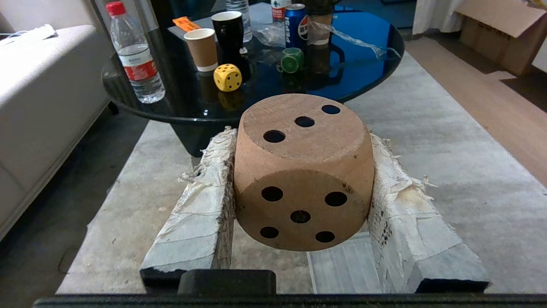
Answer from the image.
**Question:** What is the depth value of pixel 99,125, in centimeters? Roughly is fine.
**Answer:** 139 centimeters

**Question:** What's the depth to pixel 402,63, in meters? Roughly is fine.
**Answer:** 1.62 meters

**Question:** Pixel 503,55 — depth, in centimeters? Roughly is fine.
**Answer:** 147 centimeters

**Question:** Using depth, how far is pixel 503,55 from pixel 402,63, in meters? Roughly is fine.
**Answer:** 0.51 meters

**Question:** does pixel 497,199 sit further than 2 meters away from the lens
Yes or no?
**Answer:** no

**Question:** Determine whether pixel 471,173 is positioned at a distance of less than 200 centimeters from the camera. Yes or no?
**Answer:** yes

